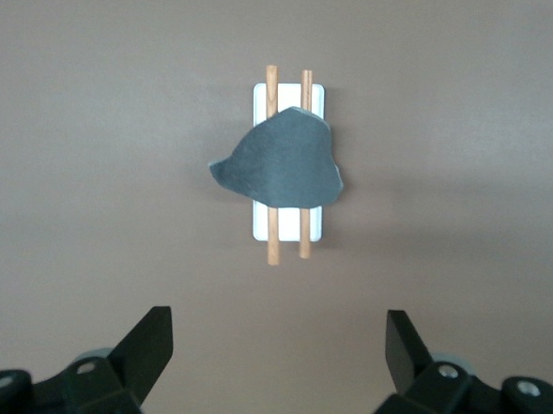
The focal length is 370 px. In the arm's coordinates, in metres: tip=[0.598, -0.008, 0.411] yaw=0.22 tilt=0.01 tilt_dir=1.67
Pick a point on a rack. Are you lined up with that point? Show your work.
Rack: pixel (288, 223)
Going straight down, the gripper lands at: (296, 213)
Gap right in the picture ≈ -0.013 m
Gap up in the picture ≈ -0.016 m
Picture right, in the arm's axes = (cos(yaw), sin(yaw)) = (cos(0.22), sin(0.22)) = (0.976, 0.218)
Picture up, in the arm's axes = (-sin(yaw), cos(yaw)) = (-0.218, 0.976)
Move = gap right × picture right + gap up × picture up = -0.013 × (0.976, 0.218) + (-0.016) × (-0.218, 0.976) = (-0.009, -0.018) m
New position = tip + move = (0.598, -0.008) + (-0.009, -0.018) = (0.589, -0.026) m
Length of the move = √((-0.009)² + (-0.018)²) = 0.02012 m
Lined up (within 0.02 m)? 0.02012 ≥ 0.02, so no
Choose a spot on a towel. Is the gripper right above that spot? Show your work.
Towel: pixel (281, 161)
Going straight down, the gripper lands at: (296, 213)
Gap right in the picture ≈ -0.015 m
Gap up in the picture ≈ 0.080 m
Picture right, in the arm's axes = (cos(yaw), sin(yaw)) = (cos(0.22), sin(0.22)) = (0.976, 0.218)
Picture up, in the arm's axes = (-sin(yaw), cos(yaw)) = (-0.218, 0.976)
Move = gap right × picture right + gap up × picture up = -0.015 × (0.976, 0.218) + 0.080 × (-0.218, 0.976) = (-0.032, 0.075) m
New position = tip + move = (0.598, -0.008) + (-0.032, 0.075) = (0.566, 0.067) m
Length of the move = √((-0.032)² + 0.075²) = 0.082 m
Lined up (within 0.02 m)? 0.082 ≥ 0.02, so no
